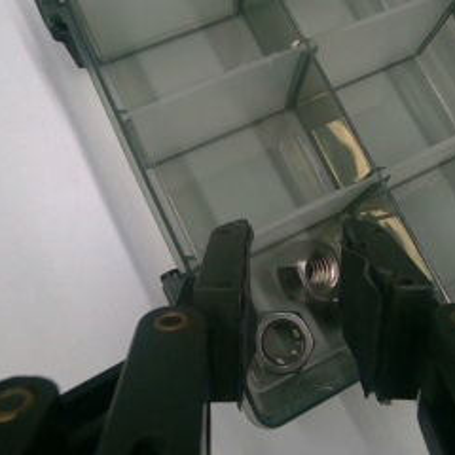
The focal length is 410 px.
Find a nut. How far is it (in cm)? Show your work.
Position in the image: (308, 262)
Edges: (308, 241), (308, 302)
Apparent size = 302 - 241 = 61 px
True size: about 2.2 cm
Distance from the camera = focal length * true size / apparent size = 410 * 2.2 / 61 = 14.8 cm
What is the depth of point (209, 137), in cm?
16.0
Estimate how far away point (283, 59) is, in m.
0.131
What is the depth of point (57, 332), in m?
0.147
